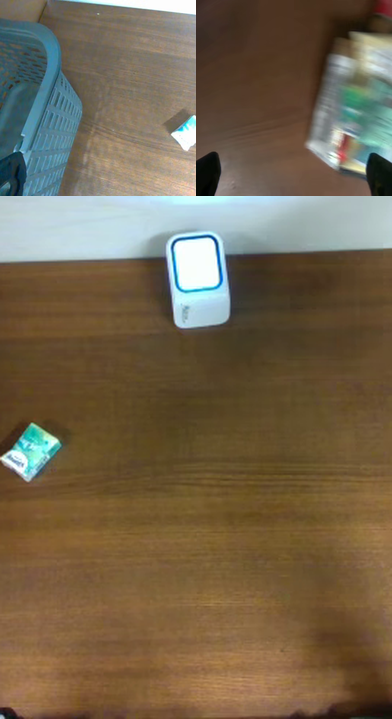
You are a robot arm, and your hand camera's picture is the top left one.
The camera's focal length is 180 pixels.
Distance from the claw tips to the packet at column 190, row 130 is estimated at 15 in.
